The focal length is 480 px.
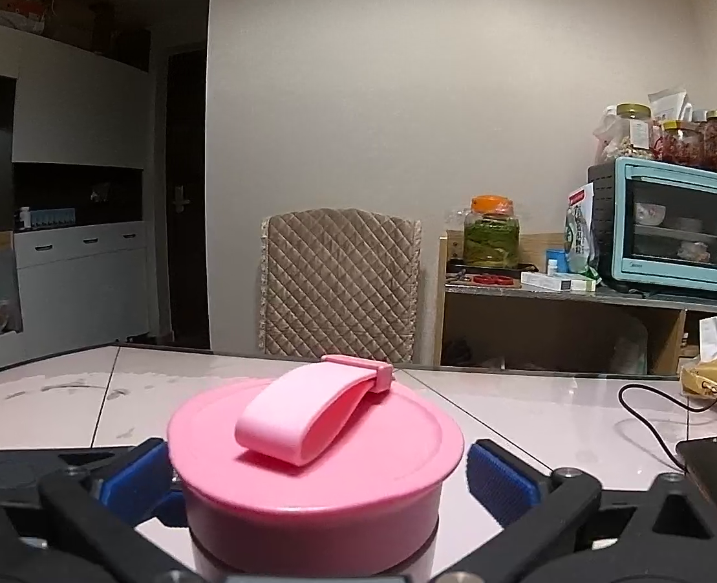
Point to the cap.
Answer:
(317,445)

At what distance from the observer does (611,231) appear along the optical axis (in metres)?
0.988

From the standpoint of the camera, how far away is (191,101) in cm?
235.4

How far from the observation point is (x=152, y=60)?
2353 millimetres

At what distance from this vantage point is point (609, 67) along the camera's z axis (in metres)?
1.095

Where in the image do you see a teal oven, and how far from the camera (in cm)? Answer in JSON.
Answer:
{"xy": [679, 225], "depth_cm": 94.2}

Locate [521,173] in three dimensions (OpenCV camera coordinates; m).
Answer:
(0.430, -0.314, 1.196)

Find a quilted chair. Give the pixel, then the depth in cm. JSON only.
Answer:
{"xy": [339, 283], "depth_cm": 119.8}

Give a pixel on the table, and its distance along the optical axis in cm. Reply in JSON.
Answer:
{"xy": [543, 406], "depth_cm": 48.9}

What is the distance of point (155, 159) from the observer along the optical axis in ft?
8.029

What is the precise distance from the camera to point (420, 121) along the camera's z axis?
4.065 ft

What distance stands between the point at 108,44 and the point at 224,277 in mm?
1726

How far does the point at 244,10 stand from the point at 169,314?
1.768 meters

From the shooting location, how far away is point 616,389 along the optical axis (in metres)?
0.528

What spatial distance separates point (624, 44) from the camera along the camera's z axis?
1.073m

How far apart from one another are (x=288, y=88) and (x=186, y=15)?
1.529 metres

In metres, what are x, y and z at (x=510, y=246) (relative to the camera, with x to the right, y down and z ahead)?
(0.368, -0.113, 1.129)

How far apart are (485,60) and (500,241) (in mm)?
508

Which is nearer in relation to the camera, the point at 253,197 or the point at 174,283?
the point at 253,197

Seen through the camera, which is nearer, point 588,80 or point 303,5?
point 588,80

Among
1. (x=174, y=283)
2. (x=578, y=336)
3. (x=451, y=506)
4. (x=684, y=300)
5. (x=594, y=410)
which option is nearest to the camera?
(x=451, y=506)
